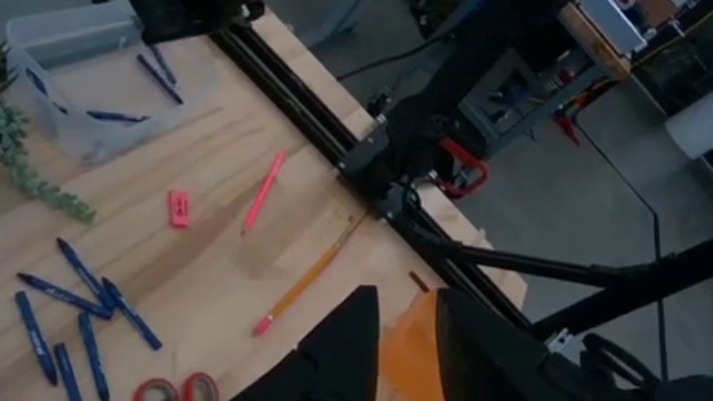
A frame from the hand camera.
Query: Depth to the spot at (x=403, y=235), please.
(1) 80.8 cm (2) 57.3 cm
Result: 1
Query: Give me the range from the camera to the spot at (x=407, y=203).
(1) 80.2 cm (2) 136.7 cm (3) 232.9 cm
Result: 1
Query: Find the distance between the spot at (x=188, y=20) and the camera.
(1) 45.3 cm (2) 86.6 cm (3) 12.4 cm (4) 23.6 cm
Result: 1
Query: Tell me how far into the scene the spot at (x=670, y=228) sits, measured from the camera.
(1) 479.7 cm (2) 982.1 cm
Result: 1
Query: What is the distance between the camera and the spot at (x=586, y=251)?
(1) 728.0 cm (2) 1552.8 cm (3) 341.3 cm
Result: 3
